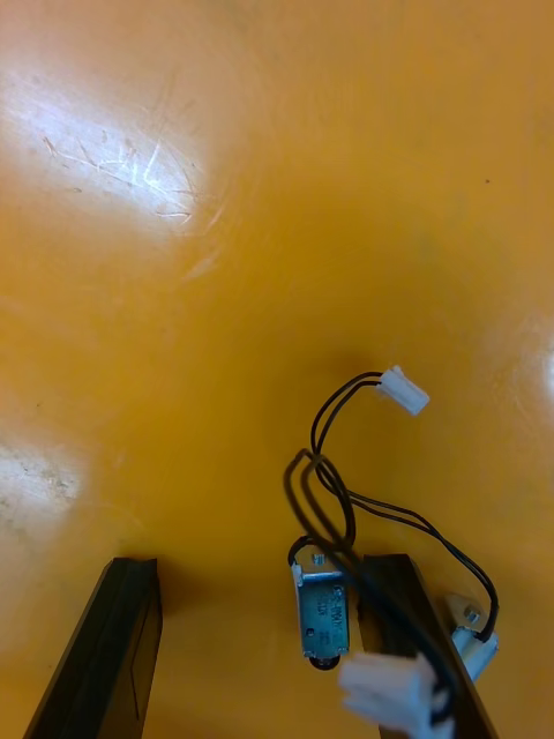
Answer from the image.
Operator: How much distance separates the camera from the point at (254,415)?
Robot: About 92 mm from the camera.
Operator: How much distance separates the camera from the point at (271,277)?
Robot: About 85 mm from the camera.
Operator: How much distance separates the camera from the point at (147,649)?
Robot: About 87 mm from the camera.
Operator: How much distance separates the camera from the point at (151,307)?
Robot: About 86 mm from the camera.
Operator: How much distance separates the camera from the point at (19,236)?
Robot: About 82 mm from the camera.
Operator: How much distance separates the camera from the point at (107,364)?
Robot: About 88 mm from the camera.
